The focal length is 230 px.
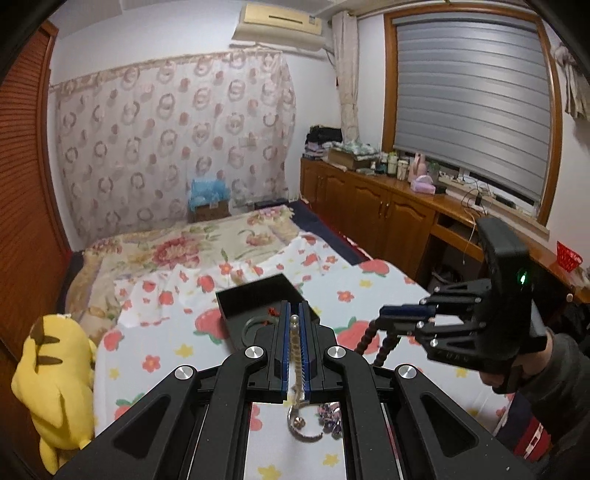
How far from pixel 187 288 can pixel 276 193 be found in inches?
64.53

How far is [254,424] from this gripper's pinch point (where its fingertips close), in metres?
0.22

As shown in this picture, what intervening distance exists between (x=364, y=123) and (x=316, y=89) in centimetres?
62.7

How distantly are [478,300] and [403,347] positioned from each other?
0.20 metres

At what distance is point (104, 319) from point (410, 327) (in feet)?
3.06

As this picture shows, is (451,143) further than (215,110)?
No

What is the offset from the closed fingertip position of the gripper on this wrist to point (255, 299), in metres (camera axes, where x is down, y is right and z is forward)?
(0.053, -0.072, 0.274)

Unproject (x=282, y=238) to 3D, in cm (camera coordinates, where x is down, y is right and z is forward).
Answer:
(-6.8, -6.6, 122.9)

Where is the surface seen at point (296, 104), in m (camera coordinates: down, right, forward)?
(-1.469, 0.014, 1.933)

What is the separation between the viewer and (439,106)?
123.2cm

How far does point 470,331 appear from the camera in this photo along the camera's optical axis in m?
0.14

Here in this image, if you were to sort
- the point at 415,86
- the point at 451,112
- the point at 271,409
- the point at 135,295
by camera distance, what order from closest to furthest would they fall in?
the point at 271,409
the point at 135,295
the point at 451,112
the point at 415,86

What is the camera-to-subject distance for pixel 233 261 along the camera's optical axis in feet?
3.29

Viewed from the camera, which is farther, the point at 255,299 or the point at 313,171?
the point at 313,171

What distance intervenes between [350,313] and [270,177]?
6.489 ft

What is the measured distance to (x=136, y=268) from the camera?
92.4cm

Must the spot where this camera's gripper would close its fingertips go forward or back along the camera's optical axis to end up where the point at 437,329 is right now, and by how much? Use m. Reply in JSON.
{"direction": "forward", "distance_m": 0.033}

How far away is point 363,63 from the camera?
1.57 metres

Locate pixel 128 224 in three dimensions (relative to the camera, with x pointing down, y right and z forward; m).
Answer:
(-0.245, -1.528, 1.674)

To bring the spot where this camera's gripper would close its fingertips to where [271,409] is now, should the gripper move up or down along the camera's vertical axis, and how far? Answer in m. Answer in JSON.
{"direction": "down", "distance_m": 0.176}

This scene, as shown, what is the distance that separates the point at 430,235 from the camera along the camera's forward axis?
122.9 centimetres

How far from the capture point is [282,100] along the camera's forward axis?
6.009 feet

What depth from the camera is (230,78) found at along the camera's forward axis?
5.010 ft

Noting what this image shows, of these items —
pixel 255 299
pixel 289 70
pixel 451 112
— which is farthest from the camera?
pixel 289 70

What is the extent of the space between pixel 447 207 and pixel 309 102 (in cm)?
170.7

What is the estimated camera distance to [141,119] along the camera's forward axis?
1.33 metres

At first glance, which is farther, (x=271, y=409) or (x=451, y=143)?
(x=451, y=143)
